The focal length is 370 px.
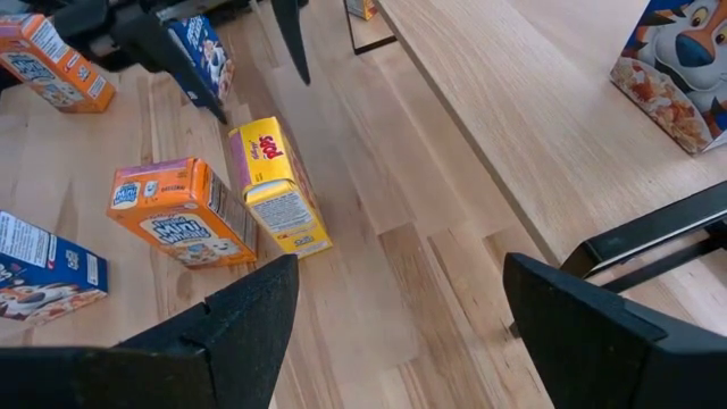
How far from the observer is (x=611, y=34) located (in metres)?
0.259

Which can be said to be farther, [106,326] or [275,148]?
[106,326]

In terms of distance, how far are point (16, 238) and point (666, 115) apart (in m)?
0.470

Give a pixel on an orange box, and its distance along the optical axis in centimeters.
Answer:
(182, 210), 28.3 centimeters

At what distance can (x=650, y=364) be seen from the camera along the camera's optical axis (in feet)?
0.186

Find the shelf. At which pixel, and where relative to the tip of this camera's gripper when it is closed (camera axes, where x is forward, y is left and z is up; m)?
(512, 114), offset (0.128, -0.081, 0.077)

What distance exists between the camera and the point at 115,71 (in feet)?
0.872

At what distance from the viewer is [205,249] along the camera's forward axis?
34.0cm

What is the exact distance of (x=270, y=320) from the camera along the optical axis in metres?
0.085

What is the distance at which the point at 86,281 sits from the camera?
0.351m

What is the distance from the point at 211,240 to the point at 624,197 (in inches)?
12.20

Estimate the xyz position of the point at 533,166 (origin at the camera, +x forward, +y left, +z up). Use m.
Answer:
(0.216, -0.096, 0.023)

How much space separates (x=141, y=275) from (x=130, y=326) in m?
0.052

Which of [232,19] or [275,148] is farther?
[232,19]

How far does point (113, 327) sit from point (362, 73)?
403mm

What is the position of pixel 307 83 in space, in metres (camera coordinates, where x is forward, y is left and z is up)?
(0.262, 0.045, 0.086)

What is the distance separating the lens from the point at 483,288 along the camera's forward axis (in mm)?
332

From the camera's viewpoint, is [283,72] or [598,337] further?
[283,72]

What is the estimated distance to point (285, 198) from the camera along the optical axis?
0.273m
